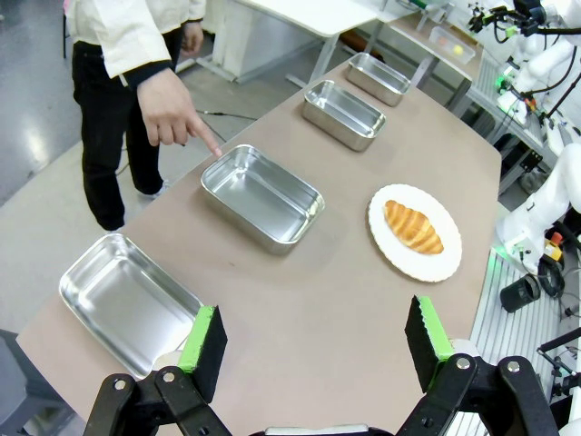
What depth does the camera see the bread at [413, 226] at? Roughly is fine. Tell me briefly. -> Approximately 0.6 m.
What depth does the camera see the pointed-at container at [262, 195] at? Roughly is fine. Tell me briefly. -> Approximately 0.6 m.
What depth does the camera see the spot at pixel [35, 137] at? Roughly is fine. Tell me briefly. -> Approximately 1.5 m.
What depth does the camera see the spot at pixel [260, 22] at? Roughly is fine. Tell me briefly. -> Approximately 1.9 m.
What depth does the camera see the spot at pixel [108, 248] at? Roughly is fine. Tell me briefly. -> Approximately 0.4 m.
What depth does the camera see the spot at pixel [345, 268] at? Roughly is fine. Tell me briefly. -> Approximately 0.5 m.
